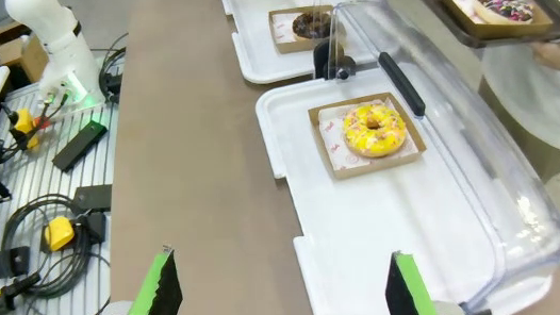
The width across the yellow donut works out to 9.3 centimeters.
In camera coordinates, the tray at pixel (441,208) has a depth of 48.8 centimeters.
